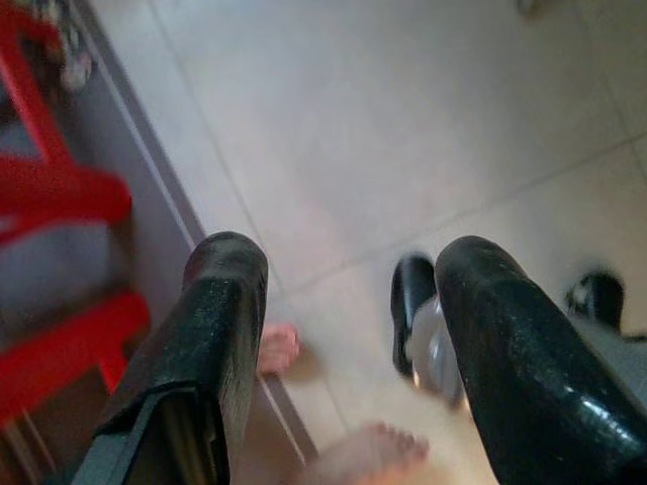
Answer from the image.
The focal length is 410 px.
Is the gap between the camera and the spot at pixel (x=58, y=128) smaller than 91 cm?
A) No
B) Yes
B
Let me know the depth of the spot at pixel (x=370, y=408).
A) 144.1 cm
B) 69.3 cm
B
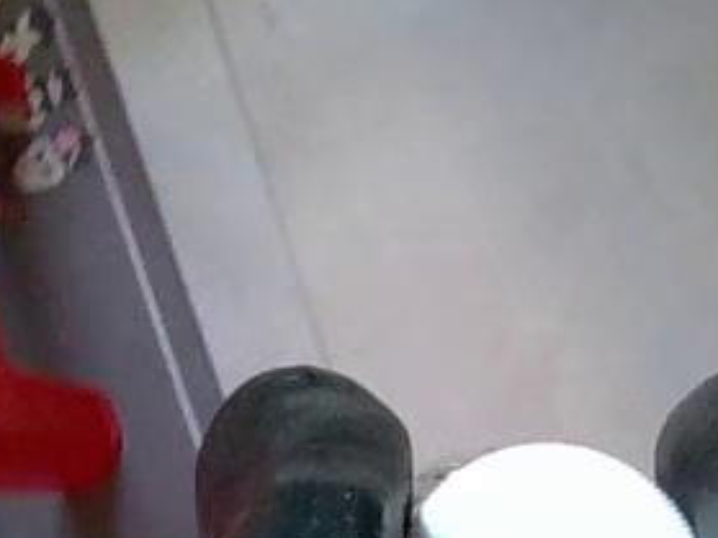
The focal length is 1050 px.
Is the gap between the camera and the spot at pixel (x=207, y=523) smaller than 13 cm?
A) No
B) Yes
B
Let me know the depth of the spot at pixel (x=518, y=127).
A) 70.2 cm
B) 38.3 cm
A
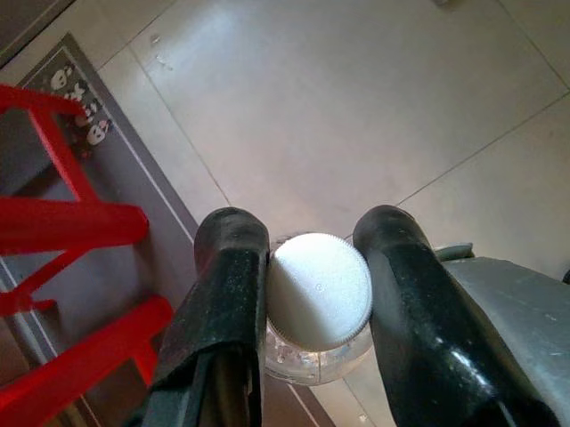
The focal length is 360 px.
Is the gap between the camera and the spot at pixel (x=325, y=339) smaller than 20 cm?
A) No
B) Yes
B
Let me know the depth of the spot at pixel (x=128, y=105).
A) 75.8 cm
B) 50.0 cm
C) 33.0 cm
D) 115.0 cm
A
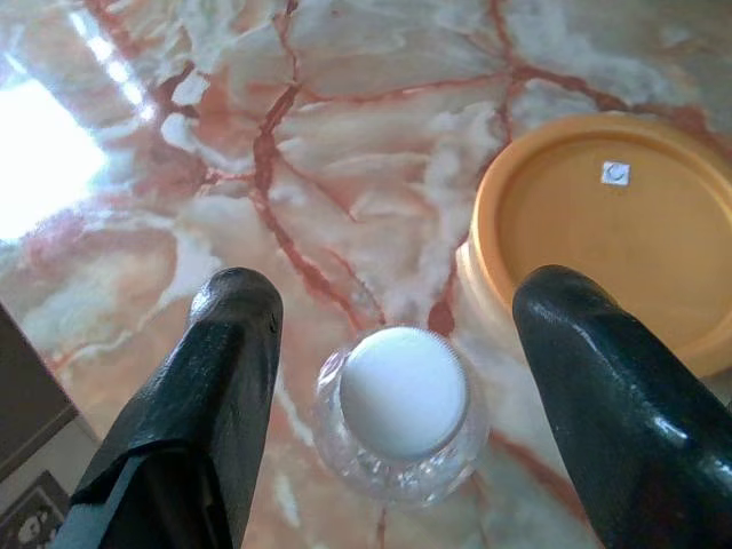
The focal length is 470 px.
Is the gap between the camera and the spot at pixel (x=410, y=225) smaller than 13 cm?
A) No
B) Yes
A
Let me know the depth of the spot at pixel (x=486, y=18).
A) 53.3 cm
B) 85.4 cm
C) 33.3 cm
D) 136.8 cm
C
